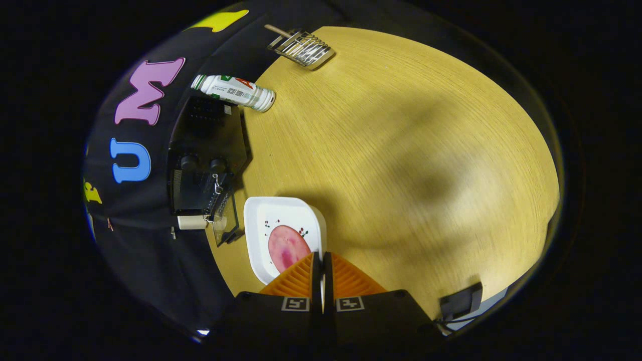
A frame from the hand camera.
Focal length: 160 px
For my depth test, please say which of the spot at pixel (218, 143) and the spot at pixel (410, 229) is the farther object.
the spot at pixel (218, 143)
For my depth test, please say which of the bottle at (233, 91) and the pale wood-grain desk at (401, 150) is the farther object.
the bottle
For my depth test, please say which of the spot at pixel (381, 220) and the small black toaster oven at (203, 160) is the farther object.
the small black toaster oven at (203, 160)
For my depth test, please say which of the spot at pixel (282, 73) and the spot at pixel (331, 217) is the farther object.
the spot at pixel (282, 73)
For my depth test, please say which of the spot at pixel (272, 265) and the spot at pixel (405, 82) is the farther object.
the spot at pixel (272, 265)
